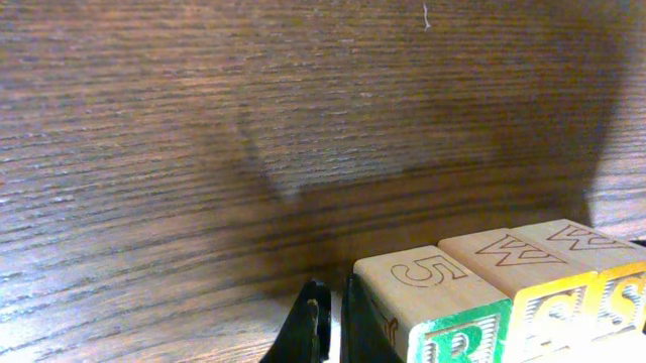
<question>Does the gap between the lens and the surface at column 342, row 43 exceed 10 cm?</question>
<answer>no</answer>
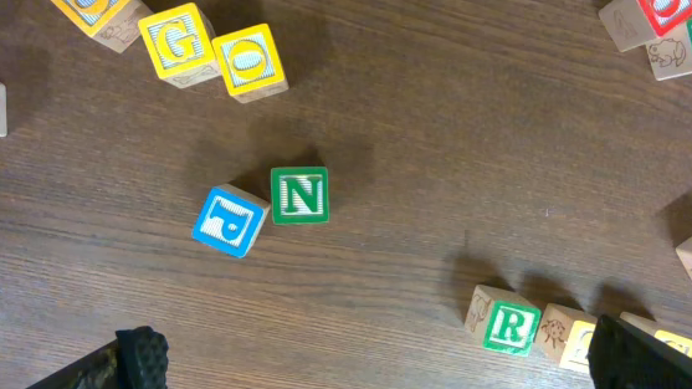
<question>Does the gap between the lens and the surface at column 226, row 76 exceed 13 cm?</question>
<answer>yes</answer>
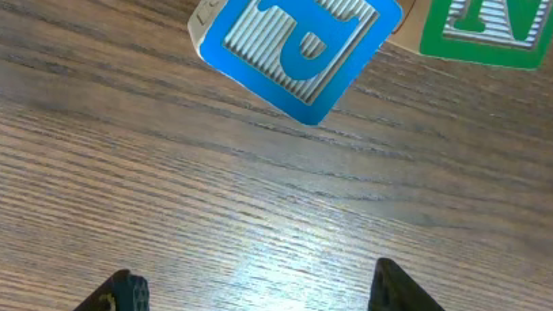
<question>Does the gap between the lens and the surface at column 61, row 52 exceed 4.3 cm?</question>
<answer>yes</answer>
